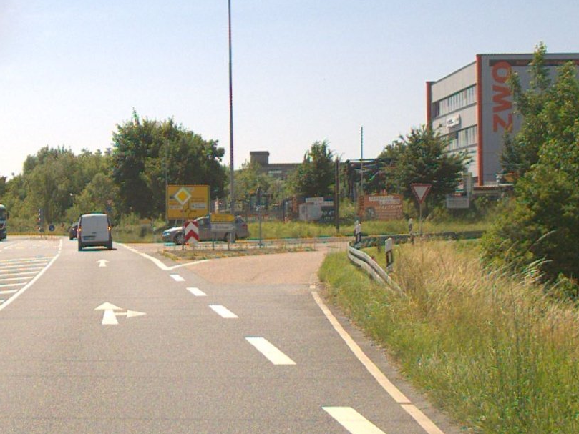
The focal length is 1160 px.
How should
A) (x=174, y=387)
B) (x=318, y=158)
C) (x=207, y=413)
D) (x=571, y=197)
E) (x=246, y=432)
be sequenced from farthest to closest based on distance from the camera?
1. (x=318, y=158)
2. (x=571, y=197)
3. (x=174, y=387)
4. (x=207, y=413)
5. (x=246, y=432)

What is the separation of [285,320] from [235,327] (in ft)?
4.40

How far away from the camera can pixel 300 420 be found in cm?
909

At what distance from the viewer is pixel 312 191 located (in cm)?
7989

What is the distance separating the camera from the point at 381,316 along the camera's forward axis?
50.8 ft

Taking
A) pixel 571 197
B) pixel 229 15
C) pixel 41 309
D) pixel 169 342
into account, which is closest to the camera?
pixel 169 342

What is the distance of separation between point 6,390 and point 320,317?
8425mm

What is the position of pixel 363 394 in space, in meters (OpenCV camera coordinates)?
(0.65, 1.52, 10.54)

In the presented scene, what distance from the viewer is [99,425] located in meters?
8.74

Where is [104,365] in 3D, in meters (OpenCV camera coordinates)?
(-1.98, 1.53, 12.30)

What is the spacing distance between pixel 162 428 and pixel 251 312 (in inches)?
412

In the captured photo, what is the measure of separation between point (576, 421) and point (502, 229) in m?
36.3

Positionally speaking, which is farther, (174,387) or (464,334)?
(464,334)

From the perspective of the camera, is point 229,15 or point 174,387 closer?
point 174,387

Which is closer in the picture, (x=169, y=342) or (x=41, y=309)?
(x=169, y=342)

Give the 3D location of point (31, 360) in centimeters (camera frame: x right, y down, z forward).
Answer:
(-285, 152, 1258)

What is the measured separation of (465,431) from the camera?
8.79 m

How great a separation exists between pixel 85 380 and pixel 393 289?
8.15m

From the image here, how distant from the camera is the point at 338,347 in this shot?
14146 mm

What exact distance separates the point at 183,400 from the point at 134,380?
1.35m

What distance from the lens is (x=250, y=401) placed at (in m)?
9.95

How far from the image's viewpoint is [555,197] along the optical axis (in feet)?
145

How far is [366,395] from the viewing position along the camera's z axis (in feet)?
34.6
